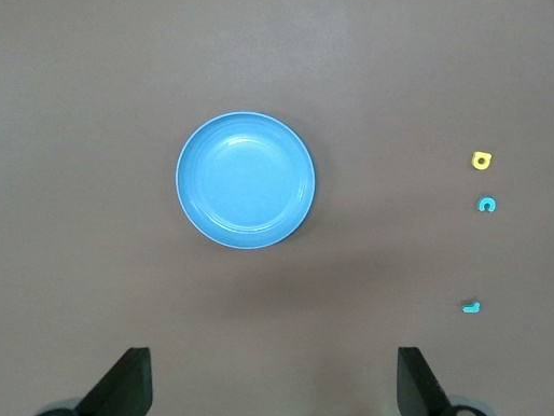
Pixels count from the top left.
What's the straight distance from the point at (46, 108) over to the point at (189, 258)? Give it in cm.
It comes to 29.8 centimeters.
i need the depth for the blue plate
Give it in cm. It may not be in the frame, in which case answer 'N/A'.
61.5 centimeters, roughly.
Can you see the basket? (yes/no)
No.
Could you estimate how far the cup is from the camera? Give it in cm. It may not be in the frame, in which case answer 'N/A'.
N/A
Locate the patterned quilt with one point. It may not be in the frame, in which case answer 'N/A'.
N/A
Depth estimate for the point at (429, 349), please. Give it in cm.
That's 66.3 centimeters.
